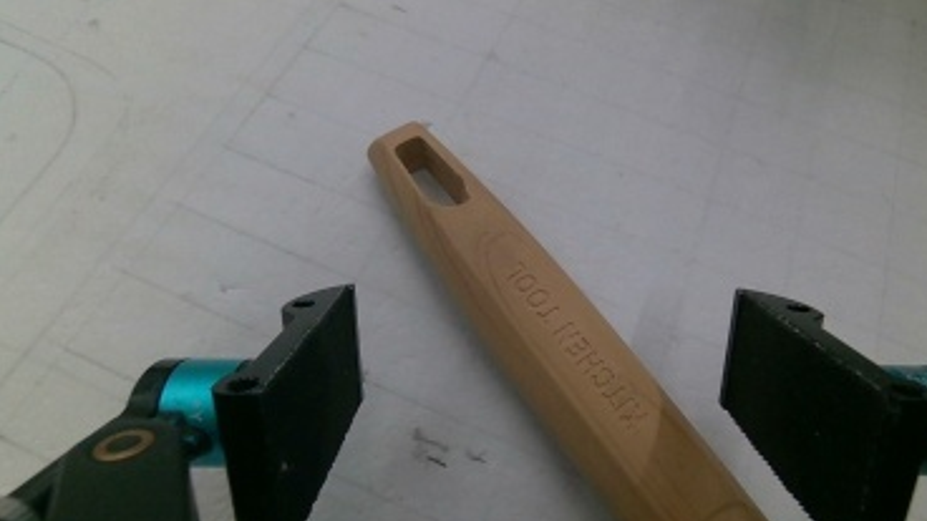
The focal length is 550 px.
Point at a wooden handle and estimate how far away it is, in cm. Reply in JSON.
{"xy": [636, 446], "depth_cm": 9.5}
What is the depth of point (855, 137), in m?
0.156
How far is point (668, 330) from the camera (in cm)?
12.5
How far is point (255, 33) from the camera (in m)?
0.155
